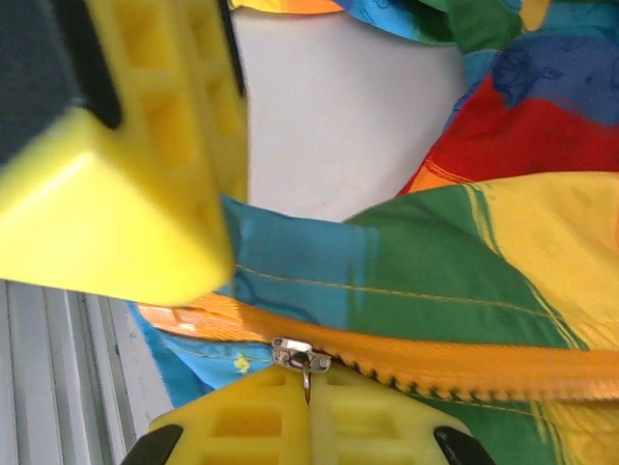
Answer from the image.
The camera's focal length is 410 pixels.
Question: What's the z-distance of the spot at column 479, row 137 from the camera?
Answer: 0.222 metres.

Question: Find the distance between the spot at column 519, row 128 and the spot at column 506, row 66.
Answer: 0.042 metres.

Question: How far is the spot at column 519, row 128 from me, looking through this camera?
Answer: 0.219 metres.

